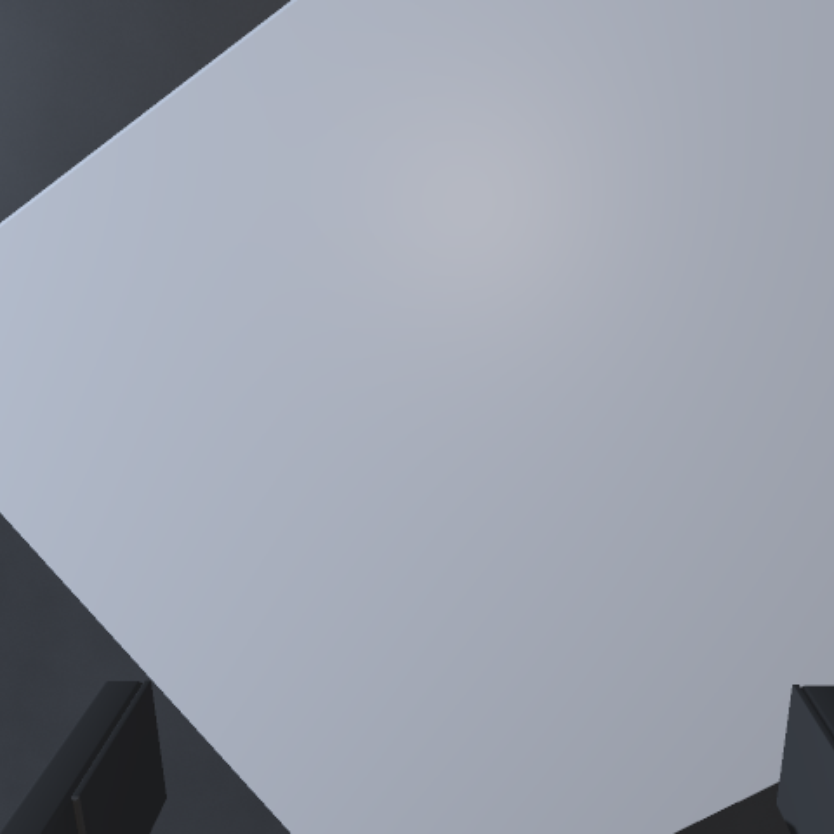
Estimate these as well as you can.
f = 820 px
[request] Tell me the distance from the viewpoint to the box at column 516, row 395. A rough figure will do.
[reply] 18 cm
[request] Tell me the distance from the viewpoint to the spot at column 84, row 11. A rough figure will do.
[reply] 20 cm
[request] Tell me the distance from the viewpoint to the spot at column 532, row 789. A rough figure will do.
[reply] 22 cm
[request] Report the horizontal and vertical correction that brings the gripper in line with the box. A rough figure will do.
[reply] 1 cm right, 4 cm up
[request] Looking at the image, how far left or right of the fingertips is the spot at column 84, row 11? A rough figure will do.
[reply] 10 cm left
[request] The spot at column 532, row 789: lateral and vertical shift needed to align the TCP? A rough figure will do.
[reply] 2 cm right, 7 cm down
